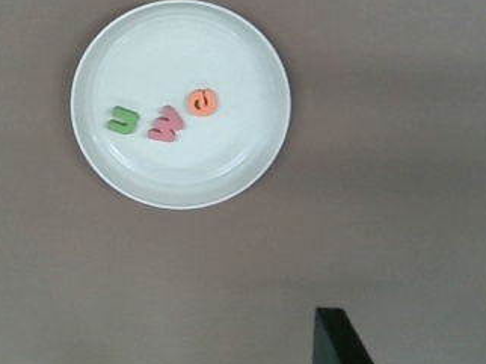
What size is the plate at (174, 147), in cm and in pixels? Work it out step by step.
Actual size: about 19.8 cm
Edge pixels: (71, 104), (290, 104)
Size in the image = 290 - 71 = 219 px
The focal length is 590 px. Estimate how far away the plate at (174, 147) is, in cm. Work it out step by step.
Distance from the camera = focal length * actual size / size in the image = 590 * 19.8 / 219 = 53.3 cm
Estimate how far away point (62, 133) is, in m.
0.561
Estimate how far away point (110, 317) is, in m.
0.624
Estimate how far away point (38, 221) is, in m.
0.589
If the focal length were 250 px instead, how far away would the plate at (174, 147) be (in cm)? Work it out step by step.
Distance from the camera = focal length * actual size / size in the image = 250 * 19.8 / 219 = 22.6 cm
